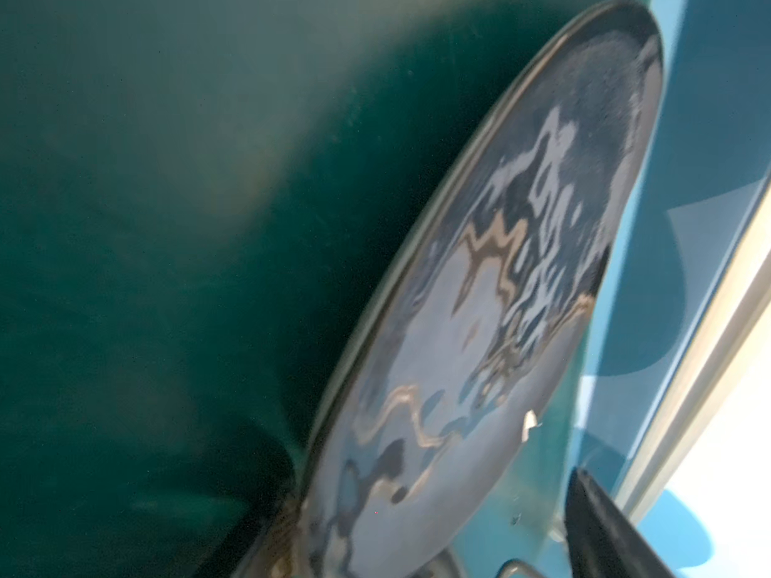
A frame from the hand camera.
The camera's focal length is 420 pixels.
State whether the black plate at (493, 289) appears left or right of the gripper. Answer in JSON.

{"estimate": "right"}

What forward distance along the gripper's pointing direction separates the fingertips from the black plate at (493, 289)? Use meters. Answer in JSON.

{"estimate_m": 0.024}

